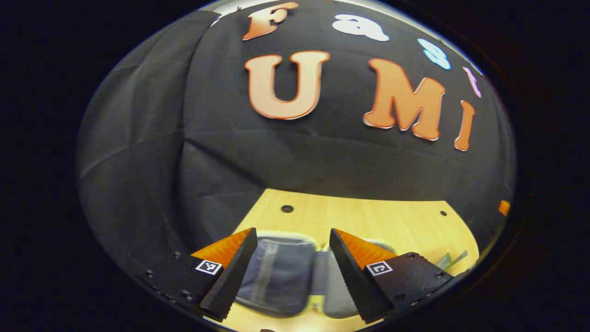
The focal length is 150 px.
| depth to the wooden table at [369, 221] | 51 cm. |
| closer to camera (the suitcase at [280, 276] vs the spot at pixel [279, 184]) | The suitcase at [280, 276]. |
| the spot at pixel [331, 123] distance from viewpoint | 51 cm. |
| depth of the spot at pixel [236, 126] | 55 cm. |
| the spot at pixel [378, 188] observed depth | 59 cm. |
